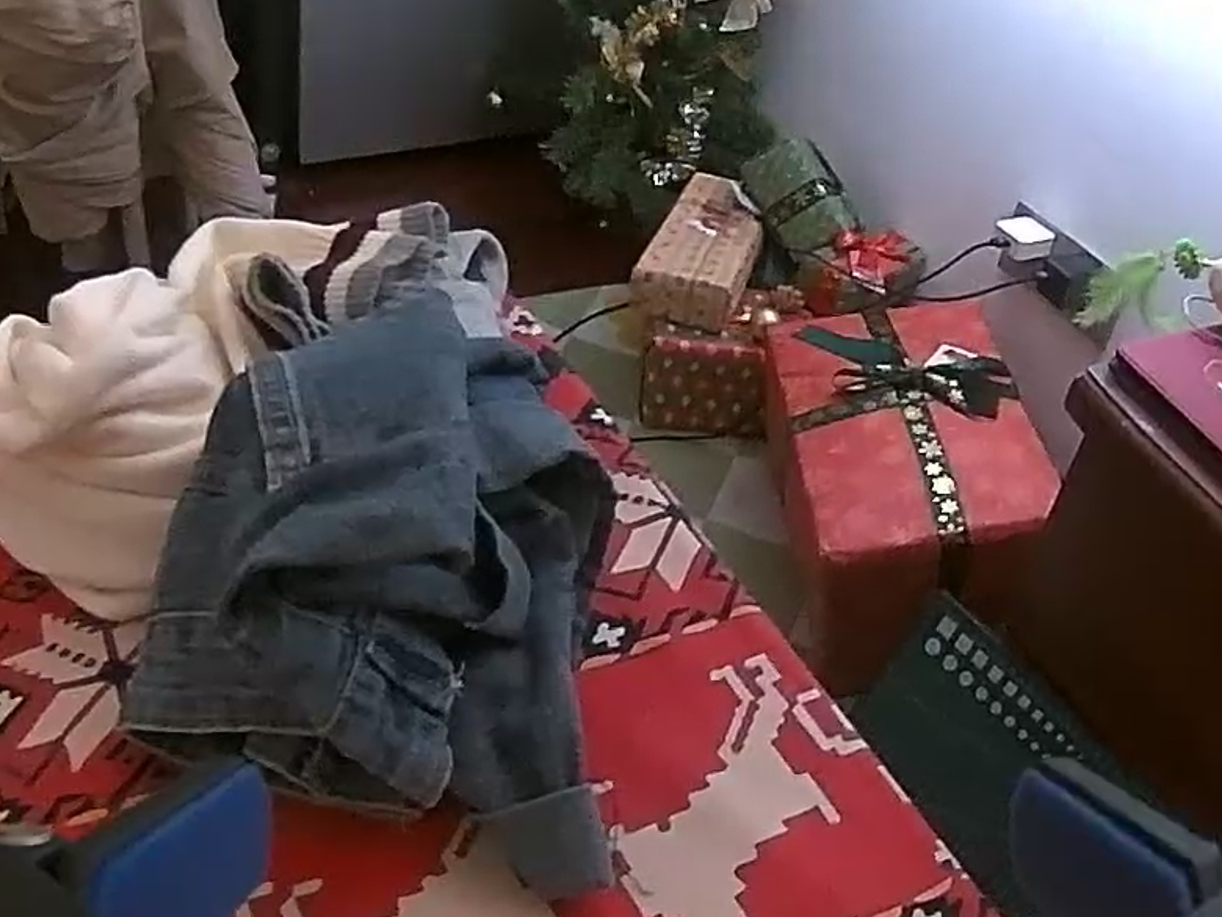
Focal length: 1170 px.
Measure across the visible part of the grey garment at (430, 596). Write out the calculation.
Actual size: about 17.8 cm
Opposite edges: (351, 806), (523, 351)
Size in the image = sqrt((523 - 351)^2 + (806 - 351)^2) = 486 px
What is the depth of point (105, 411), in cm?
40.9
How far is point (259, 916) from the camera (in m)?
0.36
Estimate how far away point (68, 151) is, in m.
1.05
